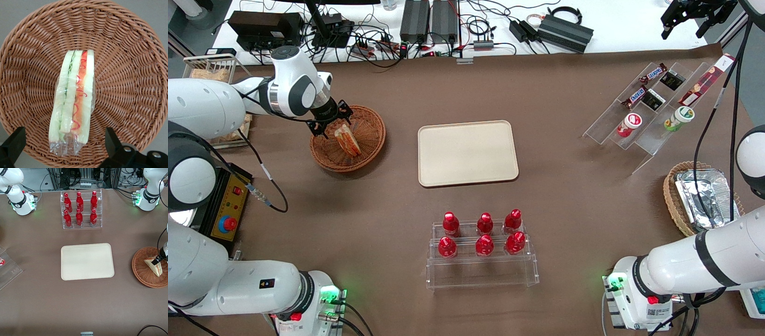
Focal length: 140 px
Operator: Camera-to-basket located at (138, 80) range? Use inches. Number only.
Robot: 10.3
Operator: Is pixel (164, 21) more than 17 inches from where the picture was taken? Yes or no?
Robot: No.
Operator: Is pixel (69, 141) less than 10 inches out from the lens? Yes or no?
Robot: Yes.
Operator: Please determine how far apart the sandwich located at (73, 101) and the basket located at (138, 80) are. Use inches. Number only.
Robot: 5.9
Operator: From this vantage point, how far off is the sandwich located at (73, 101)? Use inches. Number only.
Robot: 6.9
